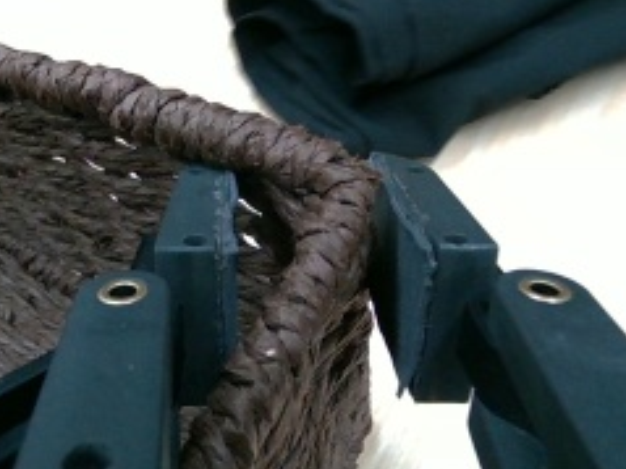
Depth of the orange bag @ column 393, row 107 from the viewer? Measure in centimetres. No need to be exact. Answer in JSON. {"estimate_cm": null}
Do you have the basket in sight? Answer in JSON. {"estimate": true}
Hey, which is nearer the camera, the surface at column 11, row 148 or the surface at column 551, row 153? Answer in JSON. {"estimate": "surface at column 11, row 148"}
How far is the surface at column 373, row 64 from where the picture was taken? Measure in centimetres. No need to be exact. Answer in JSON. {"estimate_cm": 22}
